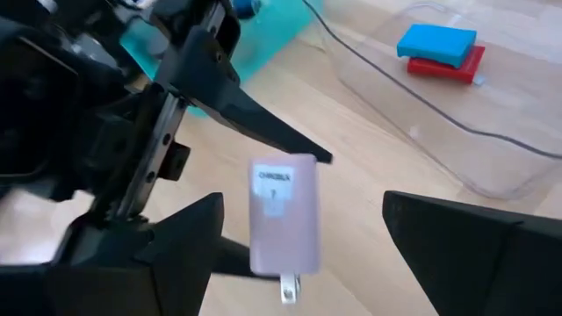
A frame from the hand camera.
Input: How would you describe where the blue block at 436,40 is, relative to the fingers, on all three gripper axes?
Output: right: 141 millimeters / up: 64 millimeters / forward: 201 millimeters
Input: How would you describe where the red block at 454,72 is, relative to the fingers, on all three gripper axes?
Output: right: 158 millimeters / up: 35 millimeters / forward: 190 millimeters
